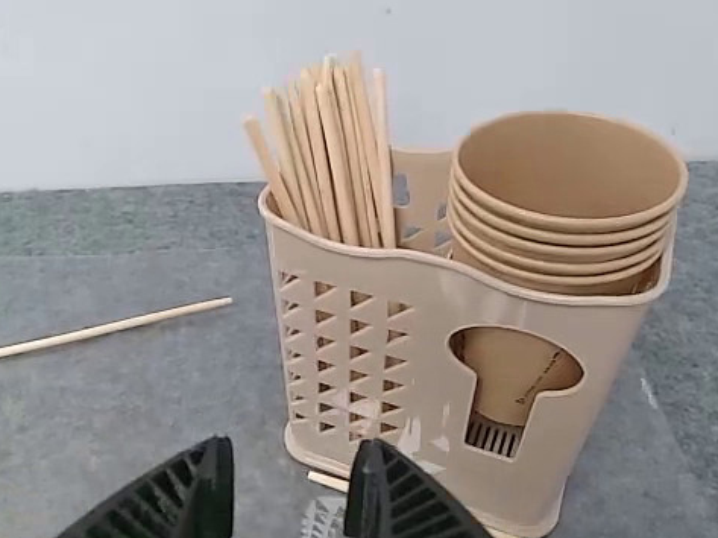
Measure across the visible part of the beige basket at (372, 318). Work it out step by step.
True span ≈ 13.4 cm
Edge pixels: (273, 273), (610, 386)
Apparent span = √((610 − 273)² + (386 − 273)²) = 355 px
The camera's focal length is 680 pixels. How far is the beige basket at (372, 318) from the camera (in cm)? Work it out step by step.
Distance = focal length × true span ÷ apparent span = 680 × 13.4 ÷ 355 = 25.7 cm
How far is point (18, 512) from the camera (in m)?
0.352
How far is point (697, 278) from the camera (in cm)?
44.9
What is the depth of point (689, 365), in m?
0.399
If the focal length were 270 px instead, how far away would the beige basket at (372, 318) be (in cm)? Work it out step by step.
Distance = focal length × true span ÷ apparent span = 270 × 13.4 ÷ 355 = 10.2 cm
